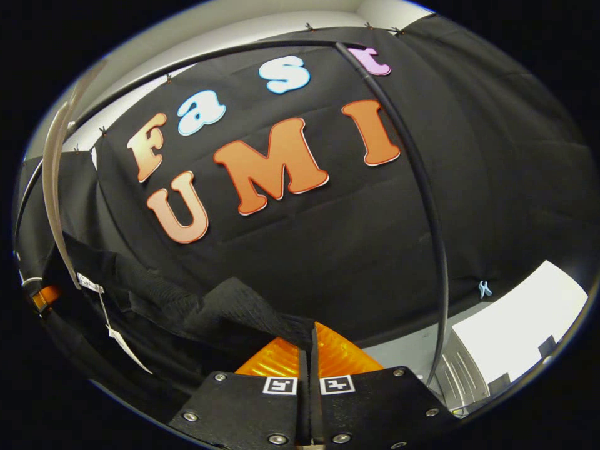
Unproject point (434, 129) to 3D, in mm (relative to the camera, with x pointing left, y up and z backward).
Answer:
(-623, 517, -670)

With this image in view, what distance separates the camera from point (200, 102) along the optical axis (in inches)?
27.54

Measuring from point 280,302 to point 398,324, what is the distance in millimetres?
689

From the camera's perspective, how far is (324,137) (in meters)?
0.720

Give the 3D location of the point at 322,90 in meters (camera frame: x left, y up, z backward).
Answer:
(-0.092, 0.669, -0.678)

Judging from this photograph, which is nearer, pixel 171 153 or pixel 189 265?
pixel 171 153

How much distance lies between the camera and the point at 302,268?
833mm

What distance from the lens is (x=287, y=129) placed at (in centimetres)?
71.9

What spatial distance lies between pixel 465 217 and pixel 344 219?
653mm

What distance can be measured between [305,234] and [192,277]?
0.637m

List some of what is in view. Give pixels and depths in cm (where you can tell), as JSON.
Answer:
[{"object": "white panel", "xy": [521, 324]}, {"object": "black pole", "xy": [433, 207], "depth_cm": 24.8}, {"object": "white tag", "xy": [119, 339]}]

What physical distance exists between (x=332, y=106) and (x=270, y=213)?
579mm

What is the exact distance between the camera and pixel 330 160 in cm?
73.7

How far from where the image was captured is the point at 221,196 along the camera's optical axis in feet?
2.563

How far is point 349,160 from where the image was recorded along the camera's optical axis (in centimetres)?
73.3

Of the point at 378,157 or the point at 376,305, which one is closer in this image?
the point at 378,157

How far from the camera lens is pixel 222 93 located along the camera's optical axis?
0.690m
